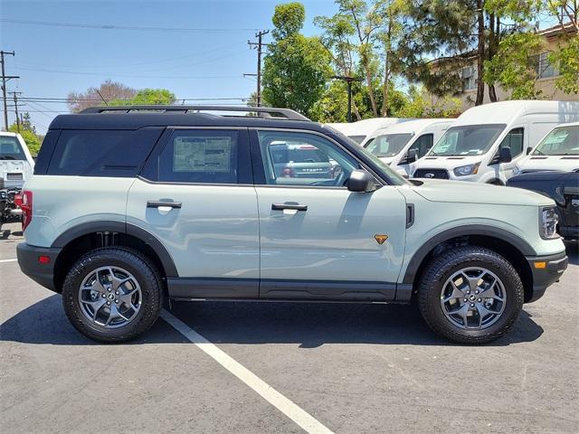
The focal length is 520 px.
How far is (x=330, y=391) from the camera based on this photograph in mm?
3564

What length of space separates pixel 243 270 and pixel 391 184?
143 cm

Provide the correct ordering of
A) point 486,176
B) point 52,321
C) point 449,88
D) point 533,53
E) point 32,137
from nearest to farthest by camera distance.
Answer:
point 52,321 < point 486,176 < point 533,53 < point 449,88 < point 32,137

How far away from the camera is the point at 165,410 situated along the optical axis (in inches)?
131

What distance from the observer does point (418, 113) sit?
96.9 feet

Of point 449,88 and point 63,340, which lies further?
point 449,88

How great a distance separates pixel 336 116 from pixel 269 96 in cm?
532

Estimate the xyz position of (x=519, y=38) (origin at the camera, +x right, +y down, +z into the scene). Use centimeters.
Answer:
(770, -598, 1730)

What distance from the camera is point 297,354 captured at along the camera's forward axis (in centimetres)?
420

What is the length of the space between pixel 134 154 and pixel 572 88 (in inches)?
626

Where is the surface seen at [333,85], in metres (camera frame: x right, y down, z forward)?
(2.73, -8.20, 32.22)

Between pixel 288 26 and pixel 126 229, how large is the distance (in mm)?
28115

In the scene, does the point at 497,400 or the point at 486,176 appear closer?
the point at 497,400

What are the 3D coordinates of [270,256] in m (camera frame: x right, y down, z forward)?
(-0.16, 0.33, 4.30)

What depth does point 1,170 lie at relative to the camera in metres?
10.9

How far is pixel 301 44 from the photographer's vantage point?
95.3 ft

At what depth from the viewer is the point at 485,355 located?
165 inches

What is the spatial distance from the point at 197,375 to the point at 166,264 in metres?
1.01

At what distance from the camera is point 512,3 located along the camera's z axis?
16.0 m

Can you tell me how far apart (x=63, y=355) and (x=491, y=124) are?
386 inches

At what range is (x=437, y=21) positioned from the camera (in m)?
21.1

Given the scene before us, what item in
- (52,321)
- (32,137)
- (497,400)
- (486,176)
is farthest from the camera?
(32,137)

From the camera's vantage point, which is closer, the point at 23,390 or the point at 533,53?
the point at 23,390
